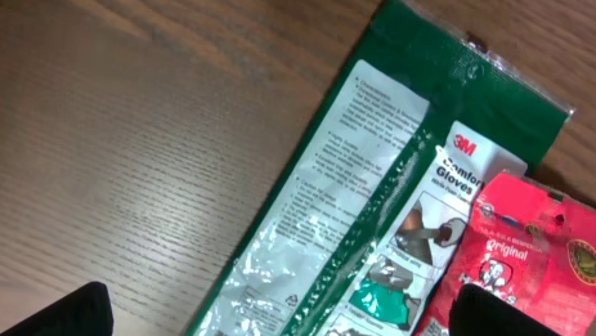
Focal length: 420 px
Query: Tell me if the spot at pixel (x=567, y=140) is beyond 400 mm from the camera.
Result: no
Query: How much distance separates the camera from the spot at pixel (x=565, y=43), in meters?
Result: approximately 0.26 m
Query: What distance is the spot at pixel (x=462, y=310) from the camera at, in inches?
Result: approximately 4 in
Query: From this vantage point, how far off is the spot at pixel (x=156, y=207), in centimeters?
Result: approximately 26 cm
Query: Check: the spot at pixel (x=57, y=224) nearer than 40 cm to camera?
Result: yes
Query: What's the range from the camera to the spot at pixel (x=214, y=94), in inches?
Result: approximately 10 in
